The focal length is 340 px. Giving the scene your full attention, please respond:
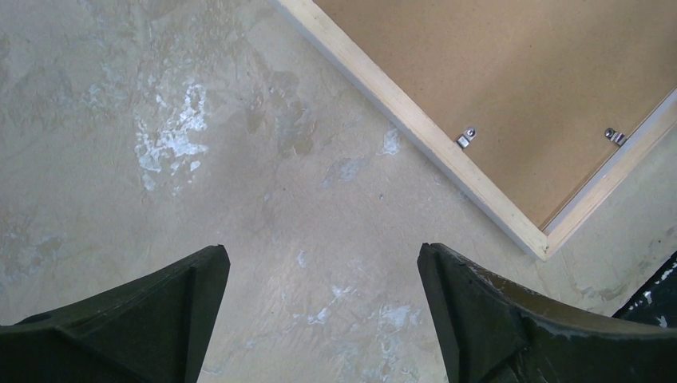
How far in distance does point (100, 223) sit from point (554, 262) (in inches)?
13.46

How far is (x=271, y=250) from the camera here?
0.814 feet

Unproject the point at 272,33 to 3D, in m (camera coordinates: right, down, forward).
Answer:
(-0.047, -0.106, 0.224)

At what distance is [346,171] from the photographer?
24.5 cm

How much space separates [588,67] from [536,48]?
0.141ft

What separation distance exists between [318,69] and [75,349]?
0.673 ft

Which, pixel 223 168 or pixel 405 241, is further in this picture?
pixel 405 241

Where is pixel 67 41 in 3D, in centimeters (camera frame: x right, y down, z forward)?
(-17.2, -9.5, 21.1)

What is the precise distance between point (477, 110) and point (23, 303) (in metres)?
0.342

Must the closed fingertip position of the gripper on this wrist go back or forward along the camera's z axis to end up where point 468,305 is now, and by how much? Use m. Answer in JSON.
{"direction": "back", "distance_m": 0.045}

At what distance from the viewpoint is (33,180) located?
222mm

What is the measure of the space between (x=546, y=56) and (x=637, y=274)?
203 millimetres

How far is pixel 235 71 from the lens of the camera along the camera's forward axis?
225mm

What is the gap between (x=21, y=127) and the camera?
0.216 meters

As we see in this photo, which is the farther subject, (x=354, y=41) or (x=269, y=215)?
(x=269, y=215)

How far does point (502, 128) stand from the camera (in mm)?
244

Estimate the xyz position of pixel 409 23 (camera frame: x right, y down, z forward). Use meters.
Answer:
(0.044, -0.115, 0.228)

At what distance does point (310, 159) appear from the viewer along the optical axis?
0.241m

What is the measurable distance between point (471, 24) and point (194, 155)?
0.681ft

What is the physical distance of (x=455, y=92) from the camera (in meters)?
0.236

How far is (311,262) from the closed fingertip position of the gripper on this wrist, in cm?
10.9

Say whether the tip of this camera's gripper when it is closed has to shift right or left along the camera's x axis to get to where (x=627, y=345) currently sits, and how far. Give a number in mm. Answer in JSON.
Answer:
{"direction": "right", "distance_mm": 47}

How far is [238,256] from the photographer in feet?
0.806

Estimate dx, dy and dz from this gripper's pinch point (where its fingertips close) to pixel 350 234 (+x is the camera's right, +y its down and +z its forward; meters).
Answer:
(0.012, 0.004, 0.105)

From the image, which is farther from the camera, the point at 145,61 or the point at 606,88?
the point at 606,88
